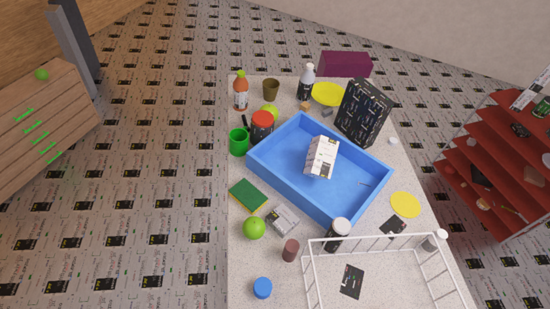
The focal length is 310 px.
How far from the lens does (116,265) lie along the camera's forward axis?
168.3cm

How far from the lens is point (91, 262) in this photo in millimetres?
1680

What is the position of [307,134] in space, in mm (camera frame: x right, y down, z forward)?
(124, -76, 1205)

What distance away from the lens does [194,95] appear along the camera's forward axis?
2.602 metres

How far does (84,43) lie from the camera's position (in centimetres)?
239.6

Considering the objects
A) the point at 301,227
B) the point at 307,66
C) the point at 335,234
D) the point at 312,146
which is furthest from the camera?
the point at 307,66

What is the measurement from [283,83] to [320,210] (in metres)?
0.678

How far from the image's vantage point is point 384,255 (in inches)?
36.71

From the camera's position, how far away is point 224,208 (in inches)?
77.47

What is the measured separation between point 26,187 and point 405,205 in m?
2.158

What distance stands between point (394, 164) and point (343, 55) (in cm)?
126.0

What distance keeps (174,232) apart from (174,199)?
22.4cm

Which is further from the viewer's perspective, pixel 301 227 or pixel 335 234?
pixel 301 227

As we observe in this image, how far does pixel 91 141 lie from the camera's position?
7.176 ft

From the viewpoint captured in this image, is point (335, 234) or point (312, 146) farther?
point (312, 146)

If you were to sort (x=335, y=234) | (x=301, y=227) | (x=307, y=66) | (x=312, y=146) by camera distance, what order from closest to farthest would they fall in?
(x=335, y=234) → (x=301, y=227) → (x=312, y=146) → (x=307, y=66)

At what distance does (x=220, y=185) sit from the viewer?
2.071m

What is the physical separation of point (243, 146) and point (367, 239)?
49.8cm

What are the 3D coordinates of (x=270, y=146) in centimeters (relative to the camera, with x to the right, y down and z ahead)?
(-1.6, -3.1, 111.8)

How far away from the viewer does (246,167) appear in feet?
3.543

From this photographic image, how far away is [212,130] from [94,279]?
121.2 centimetres

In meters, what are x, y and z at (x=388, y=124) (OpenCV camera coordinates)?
(0.469, -0.125, 1.295)

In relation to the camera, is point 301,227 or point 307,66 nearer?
point 301,227
